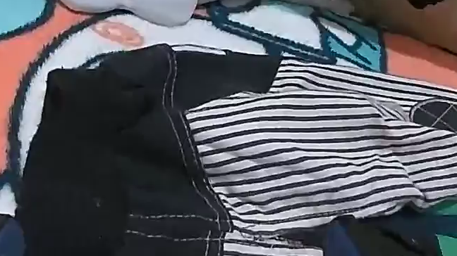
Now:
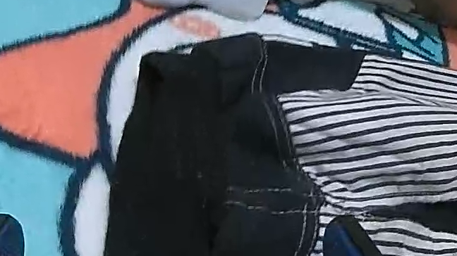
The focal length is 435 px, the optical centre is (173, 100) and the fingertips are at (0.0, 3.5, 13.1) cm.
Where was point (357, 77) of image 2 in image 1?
[270, 89]
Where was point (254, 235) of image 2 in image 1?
out of view
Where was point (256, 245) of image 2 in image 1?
out of view
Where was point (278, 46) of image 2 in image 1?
[190, 56]
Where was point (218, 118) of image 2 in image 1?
[122, 138]
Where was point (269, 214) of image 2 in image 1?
[170, 242]
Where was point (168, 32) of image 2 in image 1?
[90, 40]
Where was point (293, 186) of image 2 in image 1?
[198, 211]
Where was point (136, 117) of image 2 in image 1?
[41, 136]
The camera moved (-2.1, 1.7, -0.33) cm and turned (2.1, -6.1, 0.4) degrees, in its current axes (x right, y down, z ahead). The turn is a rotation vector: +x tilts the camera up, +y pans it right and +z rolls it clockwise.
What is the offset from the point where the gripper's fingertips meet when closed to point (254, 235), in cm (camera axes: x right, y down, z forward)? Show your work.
Same point in image 1: out of view, so can't triangulate
Estimated depth ≈ 16.3 cm
Right of the camera ≈ 3.2 cm
Down from the camera ≈ 5.3 cm
Offset = (right, down, depth) − fingertips = (3.2, 5.3, 16.3) − (0.0, 3.5, 13.1) = (3.2, 1.8, 3.2) cm
Would closing now pinch that exact spot? no
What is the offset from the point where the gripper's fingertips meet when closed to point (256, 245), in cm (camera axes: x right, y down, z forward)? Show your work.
Same point in image 1: out of view, so can't triangulate
Estimated depth ≈ 16.1 cm
Right of the camera ≈ 3.2 cm
Down from the camera ≈ 5.7 cm
Offset = (right, down, depth) − fingertips = (3.2, 5.7, 16.1) − (0.0, 3.5, 13.1) = (3.2, 2.2, 3.0) cm
Would closing now pinch that exact spot? no
